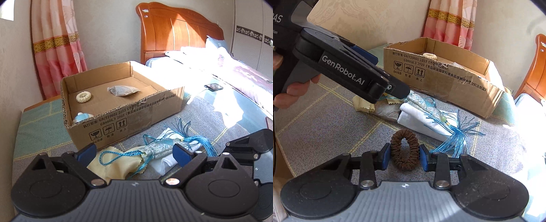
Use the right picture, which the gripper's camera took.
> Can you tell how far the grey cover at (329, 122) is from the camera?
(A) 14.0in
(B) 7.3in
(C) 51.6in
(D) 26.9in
(B)
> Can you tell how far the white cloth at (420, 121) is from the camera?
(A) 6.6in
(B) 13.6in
(A)
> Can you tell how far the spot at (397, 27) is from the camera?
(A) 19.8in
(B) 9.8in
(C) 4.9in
(A)
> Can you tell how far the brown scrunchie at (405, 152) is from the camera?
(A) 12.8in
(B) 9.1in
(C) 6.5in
(C)
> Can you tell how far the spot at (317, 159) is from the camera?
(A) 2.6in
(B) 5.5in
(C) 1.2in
(B)
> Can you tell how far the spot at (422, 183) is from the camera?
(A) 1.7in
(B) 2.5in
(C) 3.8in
(B)
